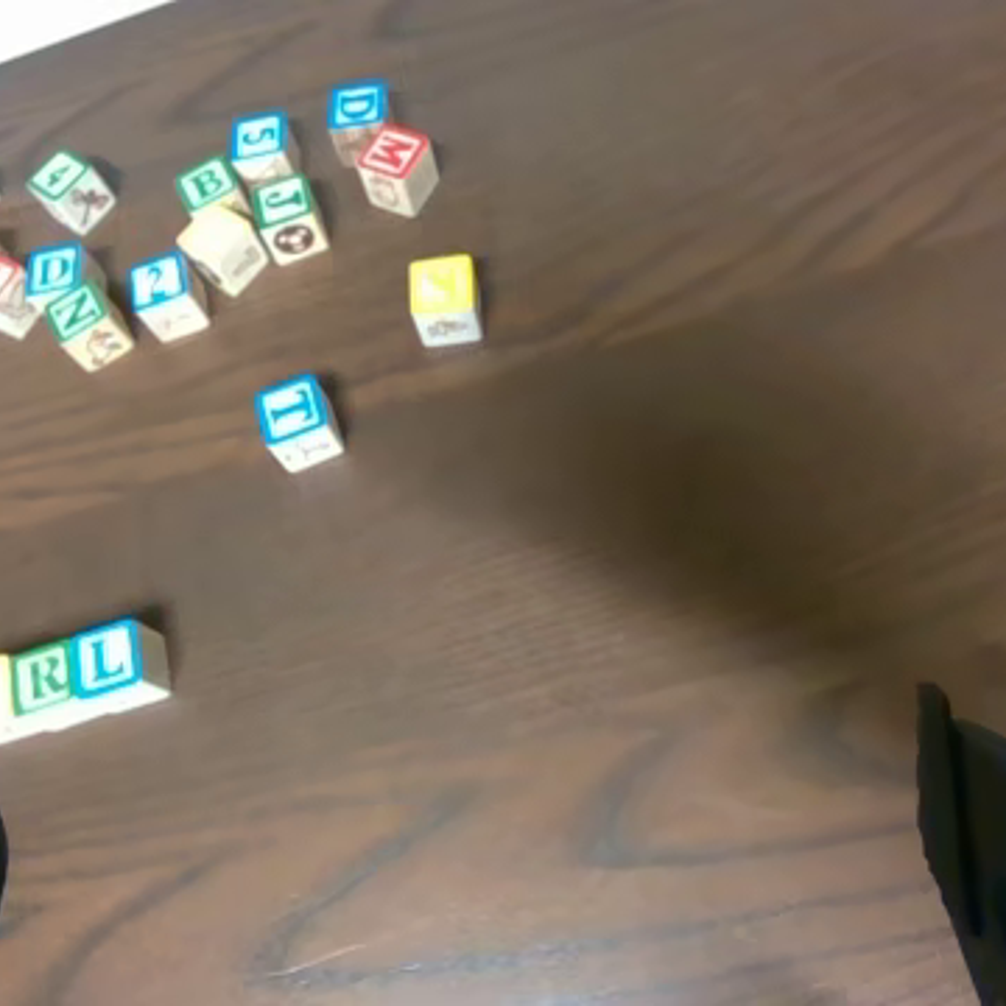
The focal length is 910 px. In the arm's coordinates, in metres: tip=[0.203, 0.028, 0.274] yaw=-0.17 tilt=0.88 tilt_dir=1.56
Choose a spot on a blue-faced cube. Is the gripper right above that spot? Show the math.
Blue-faced cube: pixel (297, 423)
Spot straight below the gripper: (576, 898)
Error right in the picture ≈ -0.113 m
Error up in the picture ≈ 0.198 m
Picture right, in the arm's axes = (cos(yaw), sin(yaw)) = (cos(-0.17), sin(-0.17)) = (0.986, -0.169)
Picture up, in the arm's axes = (-sin(yaw), cos(yaw)) = (0.169, 0.986)
Move = error right × picture right + error up × picture up = -0.113 × (0.986, -0.169) + 0.198 × (0.169, 0.986) = (-0.078, 0.214) m
Goal = tip + move = (0.203, 0.028) + (-0.078, 0.214) = (0.125, 0.242) m
Length of the move = √((-0.078)² + 0.214²) = 0.228 m
Lined up (within 0.02 m)? 0.228 ≥ 0.02, so no
